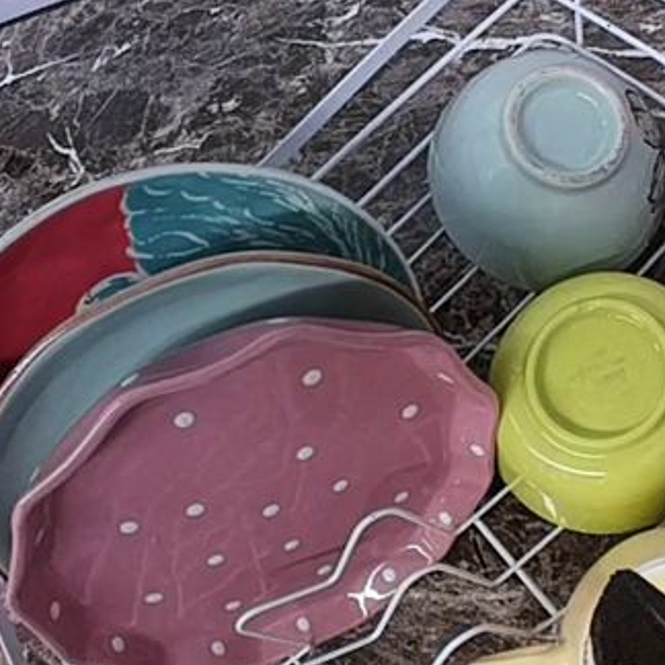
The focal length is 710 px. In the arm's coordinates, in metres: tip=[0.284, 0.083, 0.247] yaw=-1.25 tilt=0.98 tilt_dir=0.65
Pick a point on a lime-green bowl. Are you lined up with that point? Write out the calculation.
Lime-green bowl: pixel (610, 376)
Where the gripper would land if lowered vertically: (524, 587)
Offset right in the picture ≈ 0.049 m
Offset up in the picture ≈ 0.075 m
Picture right, in the arm's axes = (cos(yaw), sin(yaw)) = (cos(-1.25), sin(-1.25)) = (0.315, -0.949)
Picture up, in the arm's axes = (-sin(yaw), cos(yaw)) = (0.949, 0.315)
Move = offset right * picture right + offset up * picture up = 0.049 * (0.315, -0.949) + 0.075 * (0.949, 0.315) = (0.087, -0.023) m
Goal = tip + move = (0.284, 0.083) + (0.087, -0.023) = (0.371, 0.060) m
Distance to move = sqrt(0.087^2 + (-0.023)^2) = 0.090 m
Lined up (within 0.02 m)? 0.090 >= 0.02, so no
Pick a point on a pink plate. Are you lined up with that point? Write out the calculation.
Pink plate: pixel (210, 493)
Where the gripper would land if lowered vertically: (524, 587)
Offset right in the picture ≈ -0.083 m
Offset up in the picture ≈ 0.037 m
Picture right, in the arm's axes = (cos(yaw), sin(yaw)) = (cos(-1.25), sin(-1.25)) = (0.315, -0.949)
Picture up, in the arm's axes = (-sin(yaw), cos(yaw)) = (0.949, 0.315)
Move = offset right * picture right + offset up * picture up = -0.083 * (0.315, -0.949) + 0.037 * (0.949, 0.315) = (0.009, 0.090) m
Goal = tip + move = (0.284, 0.083) + (0.009, 0.090) = (0.293, 0.173) m
Distance to move = sqrt(0.009^2 + 0.090^2) = 0.090 m
Lined up (within 0.02 m)? 0.090 >= 0.02, so no
